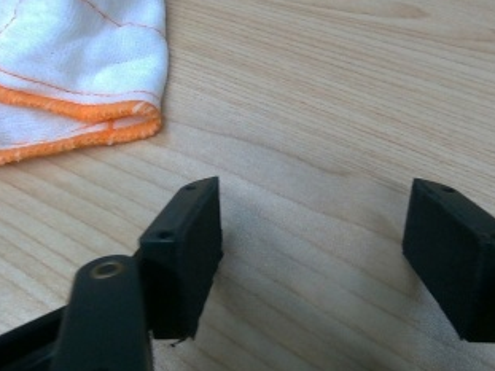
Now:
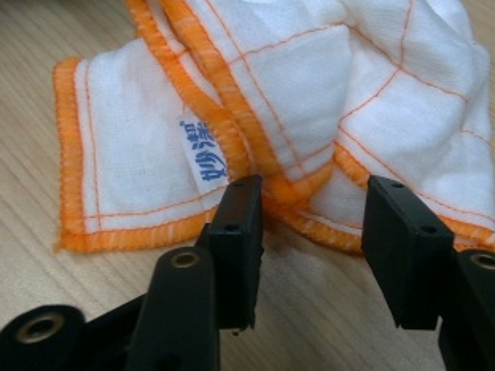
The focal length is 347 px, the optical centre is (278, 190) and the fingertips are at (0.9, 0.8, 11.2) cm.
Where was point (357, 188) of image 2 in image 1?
[3, 106]
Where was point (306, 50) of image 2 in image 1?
out of view
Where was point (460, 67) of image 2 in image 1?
out of view
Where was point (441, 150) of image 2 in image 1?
[70, 44]
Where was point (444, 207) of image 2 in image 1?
[102, 97]
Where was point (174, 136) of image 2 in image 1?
out of view
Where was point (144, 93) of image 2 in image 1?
out of view
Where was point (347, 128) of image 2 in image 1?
out of view
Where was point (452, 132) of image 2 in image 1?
[92, 27]
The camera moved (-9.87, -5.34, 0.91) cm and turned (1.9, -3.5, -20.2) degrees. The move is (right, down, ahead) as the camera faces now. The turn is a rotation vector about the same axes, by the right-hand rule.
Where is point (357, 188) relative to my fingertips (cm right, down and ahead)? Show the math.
Match in image 1: (3, 106)
Lens distortion: small
Corrected for the turn = (3, 106) rotated by (-1.9, 3.5, 20.2) degrees = (79, 40)
Disparity in x = 79 - 357 = -278 px
Pixels from centre = 79 - 278 = -199 px
Depth = (focal length × move right - pixels from centre × move ahead) / disparity = (347 × (-9.87) - (-199) × 0.91) / (-278) = (-3424.89 - (-181.09)) / (-278) = -3243.8 / (-278) = 11.7 cm
Right of the camera = (x - centre x) × depth / focal length = (357 - 278) × 11.7 / 347 = 2.7 cm
Down from the camera = (y - centre y) × depth / focal length = (188 - 190) × 11.7 / 347 = -0.1 cm
From the fingertips = (right, down, depth) - fingertips = (2.7, -0.1, 11.7) - (0.9, 0.8, 11.2) = (1.8, -0.9, 0.5) cm
Between the fingers? maybe
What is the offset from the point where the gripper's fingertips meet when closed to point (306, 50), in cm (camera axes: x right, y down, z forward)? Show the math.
Match in image 1: out of view, so can't triangulate
Depth ≈ 10.2 cm
Right of the camera = (x - centre x) × depth / focal length = (306 - 278) × 10.2 / 347 = 0.8 cm
Down from the camera = (y - centre y) × depth / focal length = (50 - 190) × 10.2 / 347 = -4.1 cm
From the fingertips = (right, down, depth) - fingertips = (0.8, -4.1, 10.2) - (0.9, 0.8, 11.2) = (-0.1, -4.9, -1.0) cm
Between the fingers? no
